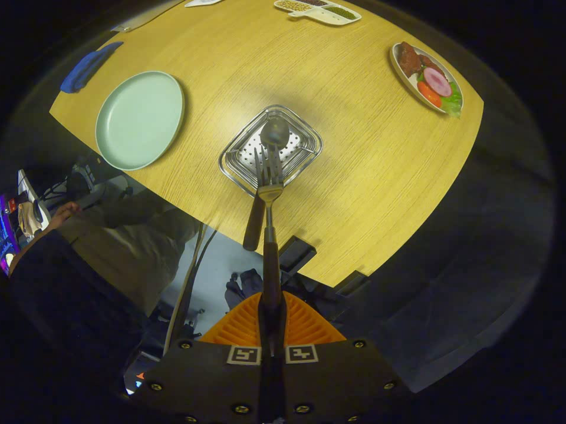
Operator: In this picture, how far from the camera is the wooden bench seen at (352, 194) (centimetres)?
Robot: 31.4
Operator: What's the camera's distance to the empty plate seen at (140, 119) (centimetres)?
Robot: 23.2
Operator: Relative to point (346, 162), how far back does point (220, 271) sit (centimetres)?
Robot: 100.8
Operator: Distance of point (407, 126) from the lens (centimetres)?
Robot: 26.8
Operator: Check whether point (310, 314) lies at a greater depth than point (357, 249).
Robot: No
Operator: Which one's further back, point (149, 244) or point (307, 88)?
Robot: point (149, 244)
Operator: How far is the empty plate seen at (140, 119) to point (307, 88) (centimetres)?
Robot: 28.9
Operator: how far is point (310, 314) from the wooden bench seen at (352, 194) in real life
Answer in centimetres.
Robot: 25.9
